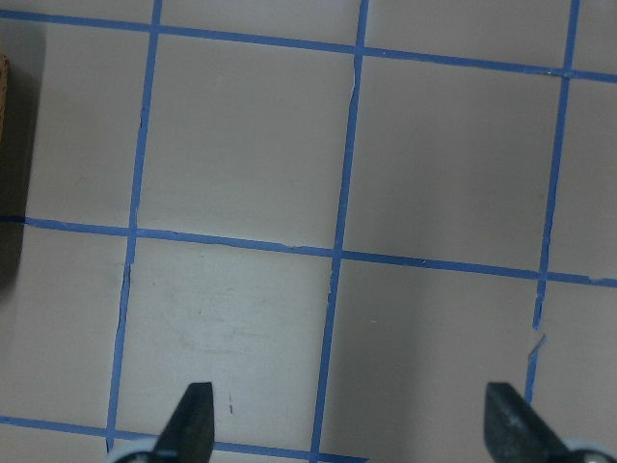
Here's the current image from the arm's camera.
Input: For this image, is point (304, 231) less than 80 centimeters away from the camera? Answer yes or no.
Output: Yes.
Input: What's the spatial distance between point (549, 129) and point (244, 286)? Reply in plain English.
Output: Point (549, 129) and point (244, 286) sit about 40.1 centimeters from each other.
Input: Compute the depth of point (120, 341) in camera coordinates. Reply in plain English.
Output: The distance from the camera to point (120, 341) is 52.4 centimeters.
